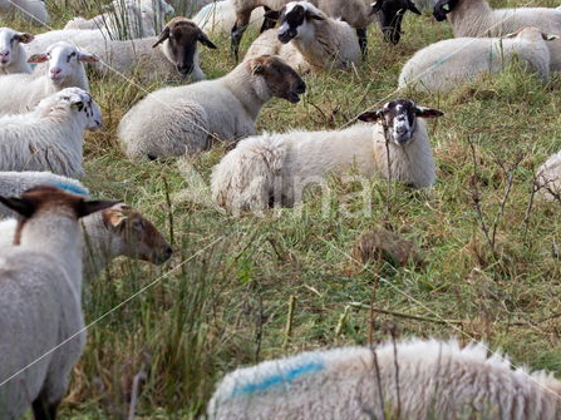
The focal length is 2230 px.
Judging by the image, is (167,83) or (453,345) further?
(167,83)

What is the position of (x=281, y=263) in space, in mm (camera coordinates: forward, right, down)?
(10581, 6, 256)

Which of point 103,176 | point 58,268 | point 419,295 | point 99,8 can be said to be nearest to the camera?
point 58,268

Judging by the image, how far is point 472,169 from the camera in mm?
13433

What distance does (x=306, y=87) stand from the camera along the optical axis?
57.9 ft

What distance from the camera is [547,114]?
16034 mm

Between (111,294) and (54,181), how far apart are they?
350 centimetres

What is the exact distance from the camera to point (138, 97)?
16.8m

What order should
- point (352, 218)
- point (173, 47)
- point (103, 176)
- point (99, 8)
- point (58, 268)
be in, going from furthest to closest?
point (99, 8), point (173, 47), point (103, 176), point (352, 218), point (58, 268)

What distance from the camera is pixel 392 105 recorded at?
508 inches

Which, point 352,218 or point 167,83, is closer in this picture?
point 352,218

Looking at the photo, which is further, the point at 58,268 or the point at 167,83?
the point at 167,83

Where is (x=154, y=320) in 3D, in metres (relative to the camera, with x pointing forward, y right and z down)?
(7.71, -0.43, 0.38)

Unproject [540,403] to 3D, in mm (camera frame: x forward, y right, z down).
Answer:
(6689, 778, 579)

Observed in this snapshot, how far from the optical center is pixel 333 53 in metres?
18.7

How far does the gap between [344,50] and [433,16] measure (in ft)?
11.5

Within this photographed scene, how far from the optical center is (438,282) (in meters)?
10.1

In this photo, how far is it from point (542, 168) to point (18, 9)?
1022 centimetres

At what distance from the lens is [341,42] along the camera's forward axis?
61.9 feet

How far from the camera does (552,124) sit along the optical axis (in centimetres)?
1535

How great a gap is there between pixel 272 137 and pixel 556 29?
6321 mm

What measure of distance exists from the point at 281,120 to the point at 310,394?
10344 mm

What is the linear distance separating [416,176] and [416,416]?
6389 mm
